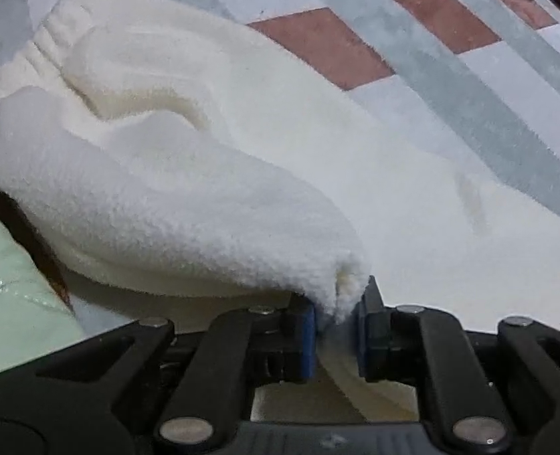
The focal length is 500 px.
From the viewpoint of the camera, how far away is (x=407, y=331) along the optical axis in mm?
106

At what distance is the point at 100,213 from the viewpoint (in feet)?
0.440

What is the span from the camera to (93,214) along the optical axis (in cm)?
13.4

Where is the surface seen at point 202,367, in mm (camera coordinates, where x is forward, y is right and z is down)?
(84, -14, 24)

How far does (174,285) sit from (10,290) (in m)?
0.053

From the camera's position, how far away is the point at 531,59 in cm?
34.5

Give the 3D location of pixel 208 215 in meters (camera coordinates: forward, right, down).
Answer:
(0.137, -0.020, -0.003)

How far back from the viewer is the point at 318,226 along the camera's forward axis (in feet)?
0.472

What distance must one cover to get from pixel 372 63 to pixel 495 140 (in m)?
0.087

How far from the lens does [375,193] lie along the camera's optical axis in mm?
207

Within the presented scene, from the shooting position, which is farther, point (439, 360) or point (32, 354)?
point (32, 354)

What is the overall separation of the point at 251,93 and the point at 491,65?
0.683 feet

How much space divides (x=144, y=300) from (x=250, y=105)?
0.089 m

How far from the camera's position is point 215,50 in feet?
0.652

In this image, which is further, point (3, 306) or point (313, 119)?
point (313, 119)

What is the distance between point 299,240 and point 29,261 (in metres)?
0.087

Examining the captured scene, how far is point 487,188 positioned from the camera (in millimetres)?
226

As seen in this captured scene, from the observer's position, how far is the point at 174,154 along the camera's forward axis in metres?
0.152

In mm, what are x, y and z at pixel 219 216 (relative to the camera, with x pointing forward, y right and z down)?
(137, -17, -3)

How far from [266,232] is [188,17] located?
4.42 inches

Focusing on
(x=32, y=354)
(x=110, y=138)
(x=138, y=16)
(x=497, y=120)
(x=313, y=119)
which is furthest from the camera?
(x=497, y=120)

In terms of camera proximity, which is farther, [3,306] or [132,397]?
[3,306]

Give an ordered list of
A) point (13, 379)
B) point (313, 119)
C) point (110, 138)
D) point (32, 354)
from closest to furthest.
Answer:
point (13, 379) → point (32, 354) → point (110, 138) → point (313, 119)
